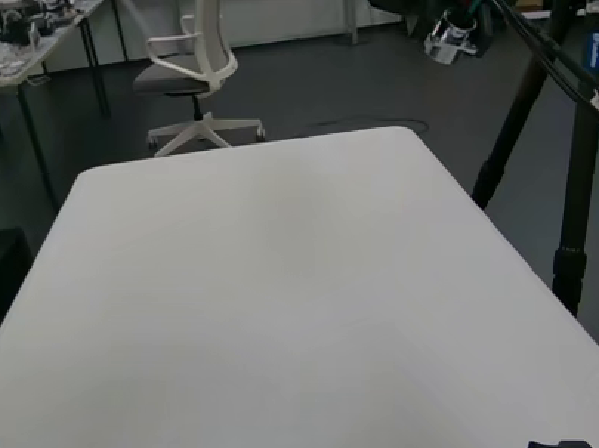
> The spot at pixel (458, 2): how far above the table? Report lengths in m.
0.397
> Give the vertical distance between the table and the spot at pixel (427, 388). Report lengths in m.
0.000
